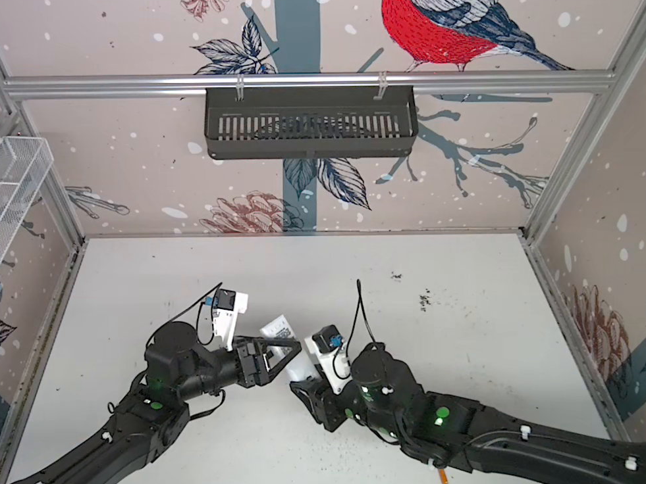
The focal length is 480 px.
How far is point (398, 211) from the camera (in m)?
1.245
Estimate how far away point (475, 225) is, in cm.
127.8
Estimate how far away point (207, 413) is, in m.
0.698
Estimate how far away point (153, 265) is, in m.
1.217
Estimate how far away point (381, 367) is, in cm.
58.9
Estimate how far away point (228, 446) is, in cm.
89.0
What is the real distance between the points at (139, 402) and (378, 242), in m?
0.817
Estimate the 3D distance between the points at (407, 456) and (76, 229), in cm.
103.6
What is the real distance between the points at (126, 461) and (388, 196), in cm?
90.6
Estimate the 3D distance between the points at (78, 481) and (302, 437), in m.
0.492
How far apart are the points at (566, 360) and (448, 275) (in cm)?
30.6
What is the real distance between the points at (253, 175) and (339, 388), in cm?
65.5
